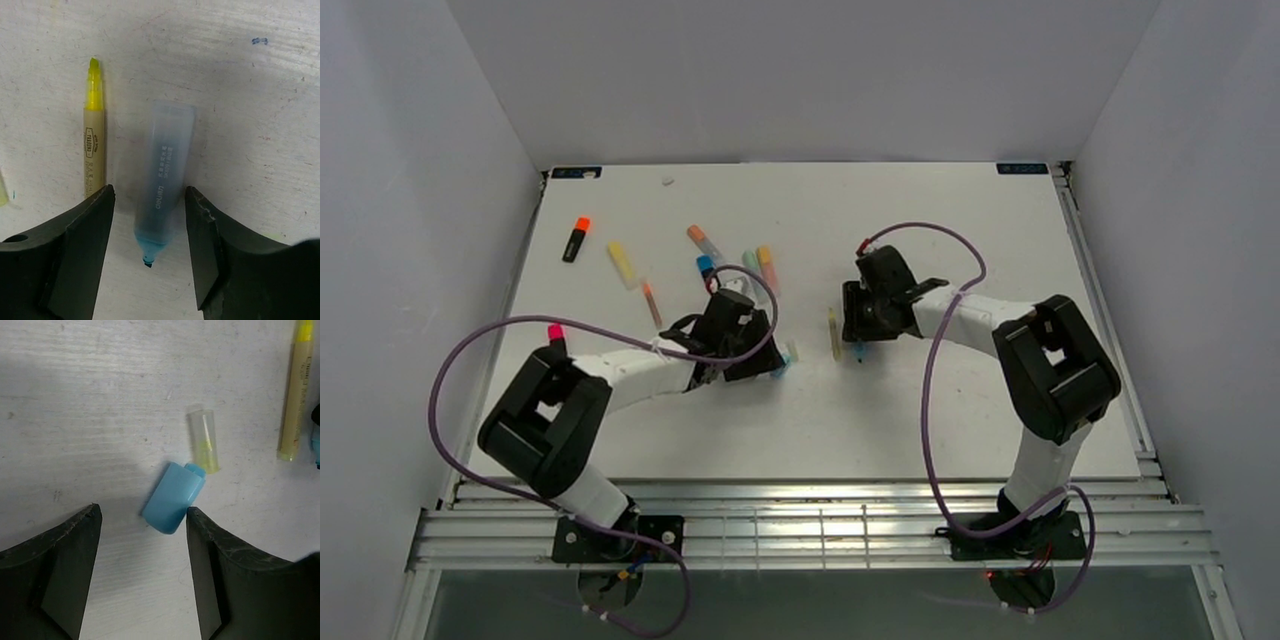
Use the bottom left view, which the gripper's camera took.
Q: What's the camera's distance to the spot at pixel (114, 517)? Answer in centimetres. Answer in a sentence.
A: The camera sees the spot at pixel (114, 517) at a depth of 15.7 centimetres.
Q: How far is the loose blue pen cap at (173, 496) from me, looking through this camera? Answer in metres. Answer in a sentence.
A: The range from the camera to the loose blue pen cap at (173, 496) is 0.152 metres.
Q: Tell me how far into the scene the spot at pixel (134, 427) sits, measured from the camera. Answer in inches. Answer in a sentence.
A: The distance between the lens and the spot at pixel (134, 427) is 5.7 inches.
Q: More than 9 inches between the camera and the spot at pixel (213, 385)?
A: no
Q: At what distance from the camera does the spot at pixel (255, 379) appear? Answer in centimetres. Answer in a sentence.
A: Measured from the camera, the spot at pixel (255, 379) is 17.2 centimetres away.
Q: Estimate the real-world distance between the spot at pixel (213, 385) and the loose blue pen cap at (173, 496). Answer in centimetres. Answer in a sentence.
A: From the spot at pixel (213, 385) to the loose blue pen cap at (173, 496) it is 7.2 centimetres.
